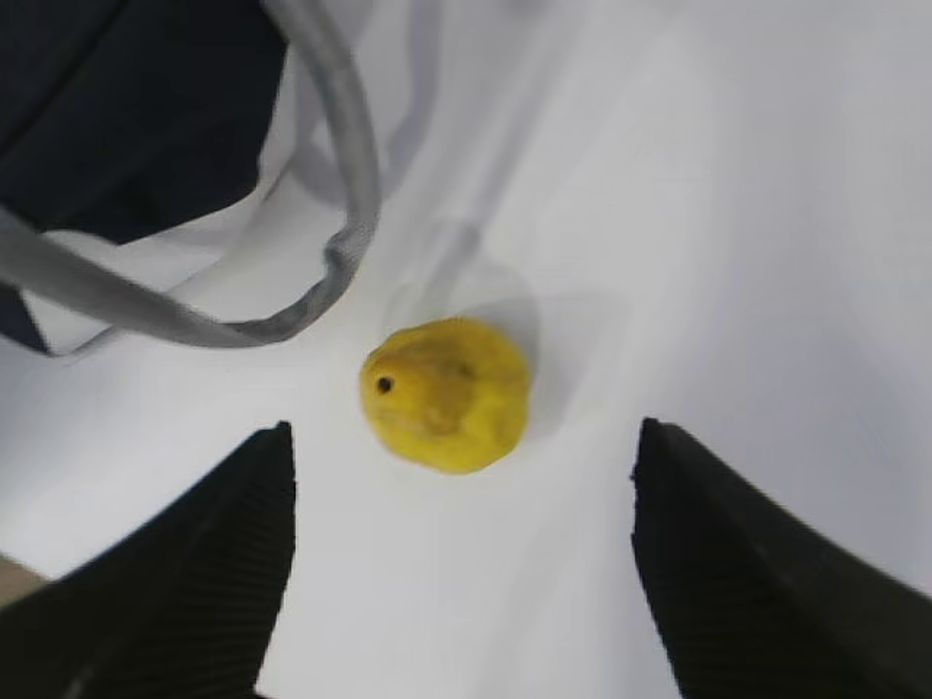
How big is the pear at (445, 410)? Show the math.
True size: about 6.5 cm
Opposite edges: (445, 319), (445, 472)
Apparent size = 472 - 319 = 153 px
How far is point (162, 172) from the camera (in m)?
0.22
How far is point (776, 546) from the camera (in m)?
0.08
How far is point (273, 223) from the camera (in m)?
0.35
